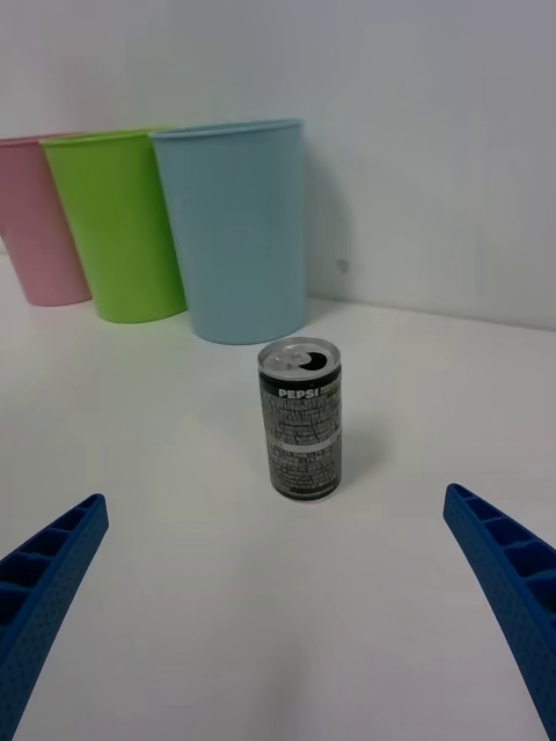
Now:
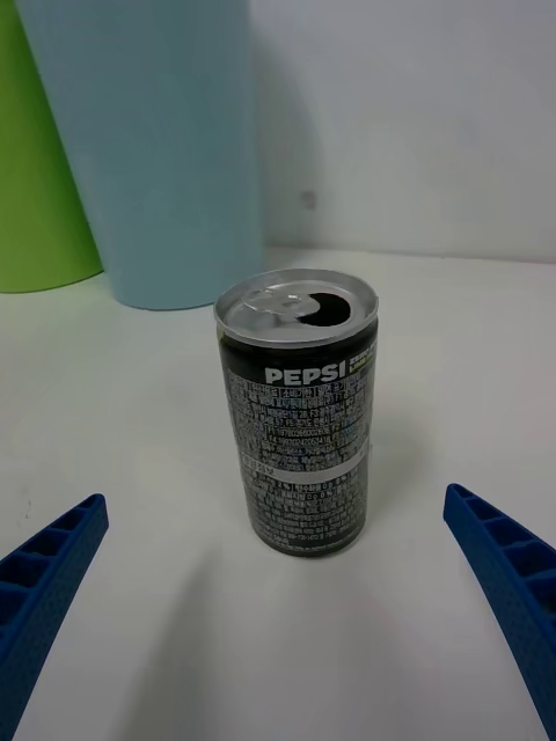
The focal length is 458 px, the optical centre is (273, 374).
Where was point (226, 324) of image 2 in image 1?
[262, 366]
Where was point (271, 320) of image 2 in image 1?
[285, 365]
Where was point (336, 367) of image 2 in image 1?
[313, 391]
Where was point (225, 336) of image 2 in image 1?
[261, 372]
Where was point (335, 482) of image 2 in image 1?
[315, 453]
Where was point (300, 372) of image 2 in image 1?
[295, 392]
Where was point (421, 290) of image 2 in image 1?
[418, 341]
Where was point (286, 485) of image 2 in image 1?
[288, 453]
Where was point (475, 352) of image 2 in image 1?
[441, 391]
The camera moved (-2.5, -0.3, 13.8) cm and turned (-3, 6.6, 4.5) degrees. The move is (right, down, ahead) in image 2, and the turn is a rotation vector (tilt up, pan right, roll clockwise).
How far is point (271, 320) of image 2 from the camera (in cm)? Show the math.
Same point in image 1: (285, 365)
Lens distortion: small
Without the rotation = (285, 365) rotated by (3, -6.6, -4.5) degrees = (230, 342)
Disparity in x = 230 - 271 = -41 px
Pixels from centre = 230 - 273 = -43 px
Depth = (focal length * move right - pixels from centre * move ahead) / disparity = (458 * (-2.5) - (-43) * 13.8) / (-41) = (-1145 - (-593.4)) / (-41) = -551.6 / (-41) = 13.5 cm
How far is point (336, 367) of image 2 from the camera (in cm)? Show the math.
Same point in image 1: (313, 391)
Lens distortion: small
Without the rotation = (313, 391) rotated by (3, -6.6, -4.5) degrees = (260, 366)
Disparity in x = 260 - 336 = -76 px
Pixels from centre = 260 - 273 = -13 px
Depth = (focal length * move right - pixels from centre * move ahead) / disparity = (458 * (-2.5) - (-13) * 13.8) / (-76) = (-1145 - (-179.4)) / (-76) = -965.6 / (-76) = 12.7 cm
